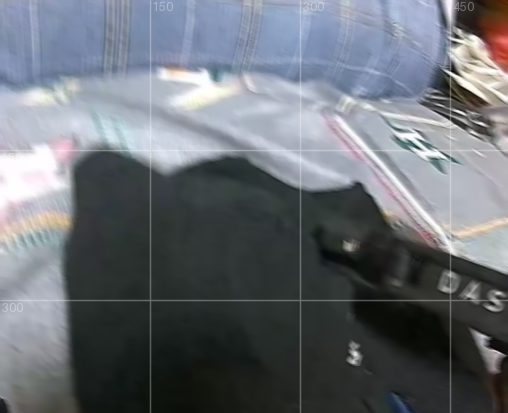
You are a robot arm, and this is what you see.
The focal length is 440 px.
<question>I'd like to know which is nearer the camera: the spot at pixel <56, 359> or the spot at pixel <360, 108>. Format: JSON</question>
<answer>{"value": "spot at pixel <56, 359>"}</answer>
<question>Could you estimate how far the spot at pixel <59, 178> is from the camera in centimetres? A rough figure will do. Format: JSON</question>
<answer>{"value_cm": 23}</answer>
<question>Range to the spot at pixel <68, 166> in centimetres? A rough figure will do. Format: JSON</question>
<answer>{"value_cm": 24}</answer>
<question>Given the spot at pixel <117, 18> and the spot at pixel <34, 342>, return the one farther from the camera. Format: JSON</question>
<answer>{"value": "spot at pixel <117, 18>"}</answer>
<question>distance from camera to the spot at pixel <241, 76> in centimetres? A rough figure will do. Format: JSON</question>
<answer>{"value_cm": 49}</answer>
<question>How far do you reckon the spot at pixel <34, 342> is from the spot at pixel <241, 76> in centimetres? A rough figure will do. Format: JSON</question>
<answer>{"value_cm": 41}</answer>
